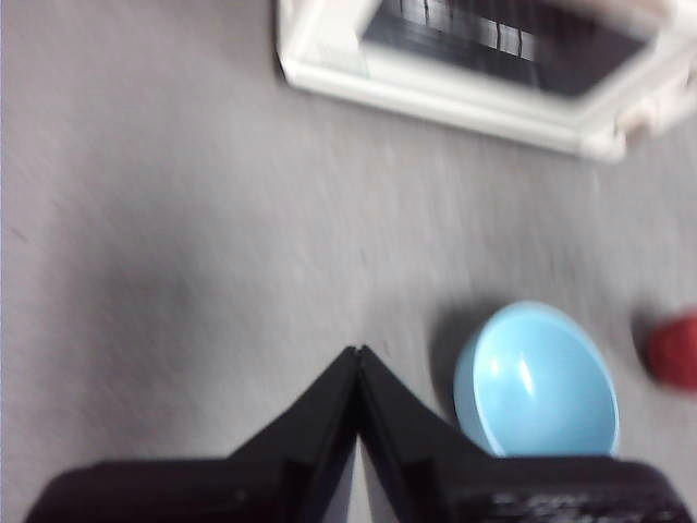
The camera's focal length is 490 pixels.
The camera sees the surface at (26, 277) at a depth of 10.9 inches.
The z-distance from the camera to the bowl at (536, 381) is 15.0 inches.
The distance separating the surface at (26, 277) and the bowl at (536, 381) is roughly 13.7 inches.
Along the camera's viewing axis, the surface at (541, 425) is 14.2 inches out.
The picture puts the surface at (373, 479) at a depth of 4.2 inches.
